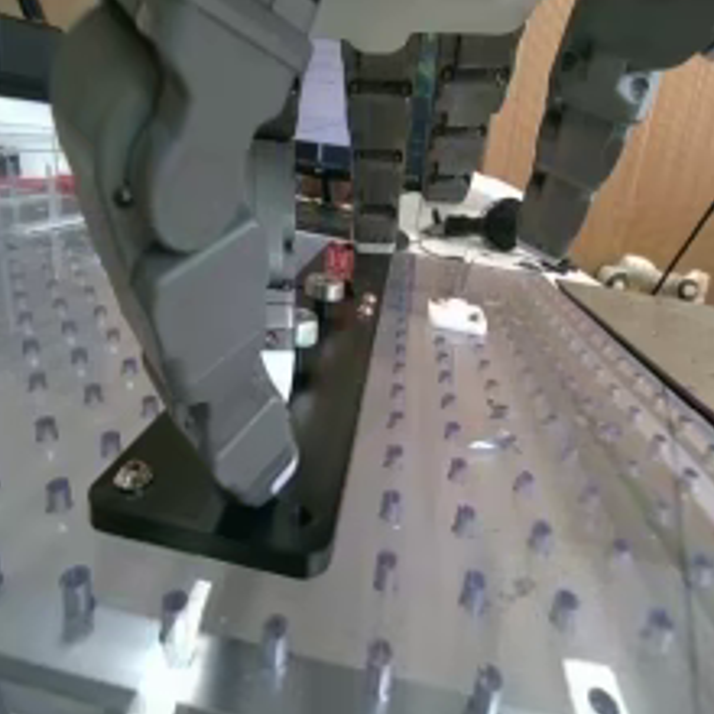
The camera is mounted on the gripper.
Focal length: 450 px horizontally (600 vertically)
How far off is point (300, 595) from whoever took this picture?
roughly 11.3cm
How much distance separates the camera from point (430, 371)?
roughly 23.9cm
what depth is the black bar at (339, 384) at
roughly 19.5cm
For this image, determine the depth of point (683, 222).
roughly 256.7cm
